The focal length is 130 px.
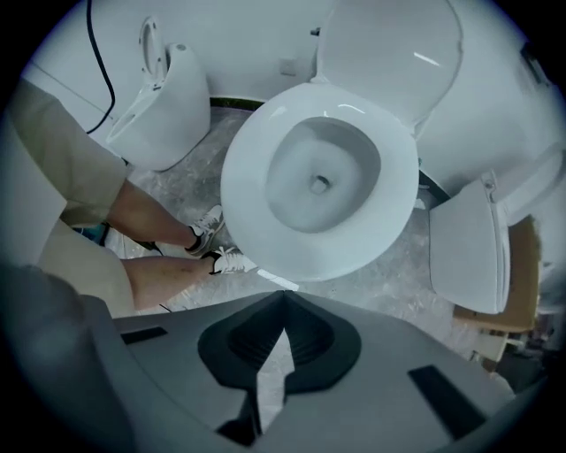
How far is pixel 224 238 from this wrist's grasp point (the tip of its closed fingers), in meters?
0.559

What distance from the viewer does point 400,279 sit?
0.535 metres

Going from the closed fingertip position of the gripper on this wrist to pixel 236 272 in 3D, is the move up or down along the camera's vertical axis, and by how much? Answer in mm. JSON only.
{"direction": "down", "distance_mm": 144}

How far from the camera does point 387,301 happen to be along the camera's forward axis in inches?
20.19

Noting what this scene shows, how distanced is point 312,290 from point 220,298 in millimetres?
414

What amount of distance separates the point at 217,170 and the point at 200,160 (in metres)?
0.167

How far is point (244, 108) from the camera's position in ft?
2.633

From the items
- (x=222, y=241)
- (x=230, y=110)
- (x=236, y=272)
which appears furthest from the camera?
(x=230, y=110)

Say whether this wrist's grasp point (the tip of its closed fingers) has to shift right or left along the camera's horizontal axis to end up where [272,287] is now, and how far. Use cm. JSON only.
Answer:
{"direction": "left", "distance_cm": 4.7}

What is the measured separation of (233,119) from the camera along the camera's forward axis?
78.8cm

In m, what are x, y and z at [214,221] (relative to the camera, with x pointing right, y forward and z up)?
(-0.312, 0.545, 0.015)

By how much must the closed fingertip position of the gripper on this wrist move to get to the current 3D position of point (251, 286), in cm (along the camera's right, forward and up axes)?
(-14.0, 43.7, -21.5)

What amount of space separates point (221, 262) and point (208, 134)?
0.875m

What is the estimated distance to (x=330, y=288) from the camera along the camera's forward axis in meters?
0.535

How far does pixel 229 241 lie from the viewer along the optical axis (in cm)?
58.8

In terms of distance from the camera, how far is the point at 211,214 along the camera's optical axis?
0.549 meters

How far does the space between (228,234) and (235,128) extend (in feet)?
2.362

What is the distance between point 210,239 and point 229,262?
0.546 ft

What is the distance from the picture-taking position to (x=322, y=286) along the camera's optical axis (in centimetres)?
53.9

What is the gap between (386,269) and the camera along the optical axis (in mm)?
549

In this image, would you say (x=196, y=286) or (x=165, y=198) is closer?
(x=196, y=286)

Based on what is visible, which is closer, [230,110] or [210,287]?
[210,287]

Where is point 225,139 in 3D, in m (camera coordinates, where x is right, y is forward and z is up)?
(-0.390, 0.732, 0.556)

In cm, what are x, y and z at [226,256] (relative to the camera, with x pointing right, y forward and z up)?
(-22.7, 48.6, -12.1)

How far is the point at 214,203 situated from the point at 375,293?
35.82 inches

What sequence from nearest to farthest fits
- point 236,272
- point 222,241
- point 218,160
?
point 236,272, point 222,241, point 218,160

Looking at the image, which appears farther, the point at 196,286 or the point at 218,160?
the point at 218,160
